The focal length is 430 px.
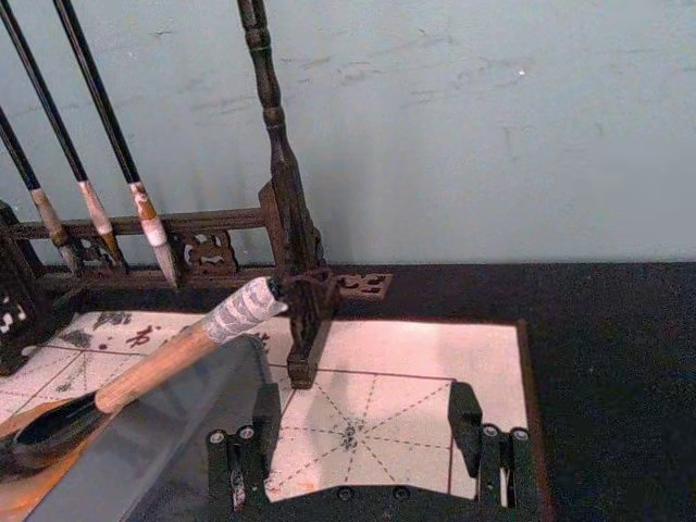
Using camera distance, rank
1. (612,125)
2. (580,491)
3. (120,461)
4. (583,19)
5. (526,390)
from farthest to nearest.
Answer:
(612,125) > (583,19) > (526,390) > (580,491) > (120,461)

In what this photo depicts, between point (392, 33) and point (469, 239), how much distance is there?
0.581 ft

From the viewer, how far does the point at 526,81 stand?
0.302 m

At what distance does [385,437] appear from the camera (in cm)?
23.7

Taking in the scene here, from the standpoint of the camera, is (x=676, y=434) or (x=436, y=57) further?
(x=436, y=57)

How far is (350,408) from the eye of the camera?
0.852ft

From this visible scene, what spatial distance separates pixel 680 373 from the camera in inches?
9.66

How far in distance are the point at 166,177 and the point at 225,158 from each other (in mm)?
72

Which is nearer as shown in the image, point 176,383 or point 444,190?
point 176,383

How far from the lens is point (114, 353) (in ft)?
1.131

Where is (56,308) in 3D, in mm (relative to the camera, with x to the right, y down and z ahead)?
(-256, 41, 375)

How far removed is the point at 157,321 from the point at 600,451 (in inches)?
13.33

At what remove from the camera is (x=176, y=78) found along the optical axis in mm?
366

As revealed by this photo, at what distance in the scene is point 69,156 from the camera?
0.274 m

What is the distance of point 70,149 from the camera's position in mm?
272

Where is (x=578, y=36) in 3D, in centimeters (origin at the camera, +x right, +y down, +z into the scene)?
(15.4, -14.9, 28.1)

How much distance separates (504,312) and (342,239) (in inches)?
6.42

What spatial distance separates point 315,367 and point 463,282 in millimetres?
146

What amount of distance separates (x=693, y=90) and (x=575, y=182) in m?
0.087

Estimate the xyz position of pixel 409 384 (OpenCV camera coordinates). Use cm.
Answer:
(4.0, 7.7, 26.9)

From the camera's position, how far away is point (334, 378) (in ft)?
0.928

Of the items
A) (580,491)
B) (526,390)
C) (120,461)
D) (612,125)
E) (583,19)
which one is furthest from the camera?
(612,125)

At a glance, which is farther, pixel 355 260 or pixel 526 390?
pixel 355 260
